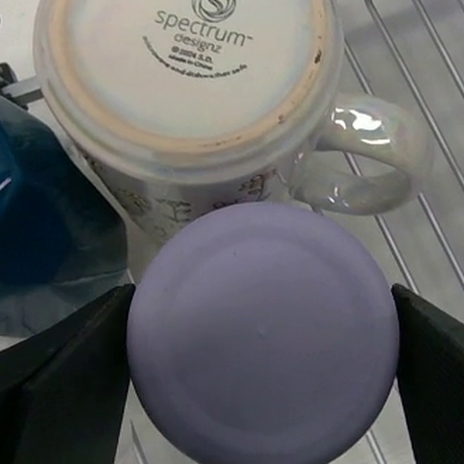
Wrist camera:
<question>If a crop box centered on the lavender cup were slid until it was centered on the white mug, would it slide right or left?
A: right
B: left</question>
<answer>B</answer>
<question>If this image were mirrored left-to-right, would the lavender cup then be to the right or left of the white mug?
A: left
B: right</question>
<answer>A</answer>
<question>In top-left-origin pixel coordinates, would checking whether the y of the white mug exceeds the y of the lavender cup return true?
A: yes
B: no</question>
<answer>B</answer>
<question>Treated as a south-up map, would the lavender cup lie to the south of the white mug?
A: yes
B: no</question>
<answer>B</answer>
